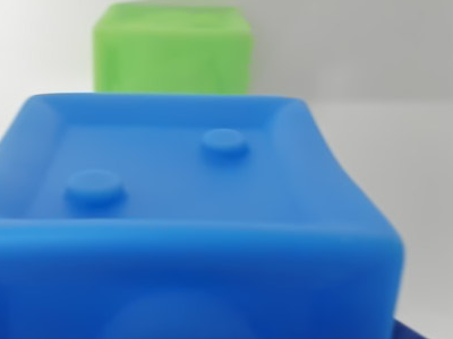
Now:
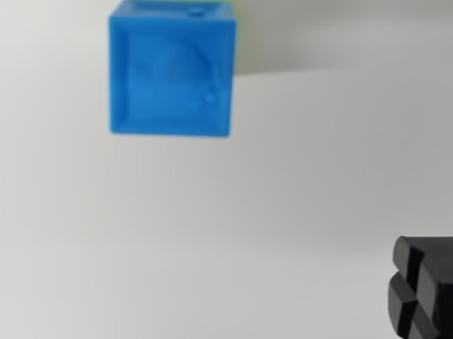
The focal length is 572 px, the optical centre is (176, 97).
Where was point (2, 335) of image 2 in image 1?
out of view
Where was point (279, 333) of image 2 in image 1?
out of view
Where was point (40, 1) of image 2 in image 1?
out of view
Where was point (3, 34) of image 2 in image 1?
out of view
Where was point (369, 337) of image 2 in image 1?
out of view
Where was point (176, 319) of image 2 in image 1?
out of view
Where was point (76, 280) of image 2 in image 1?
out of view
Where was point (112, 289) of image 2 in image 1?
out of view
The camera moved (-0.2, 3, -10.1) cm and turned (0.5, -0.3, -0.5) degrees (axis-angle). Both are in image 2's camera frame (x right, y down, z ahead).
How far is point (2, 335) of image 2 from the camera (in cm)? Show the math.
Match in image 1: out of view, so can't triangulate
Depth ~ 40.6 cm
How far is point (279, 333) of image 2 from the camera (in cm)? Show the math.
Match in image 1: out of view, so can't triangulate
Depth ~ 40.3 cm
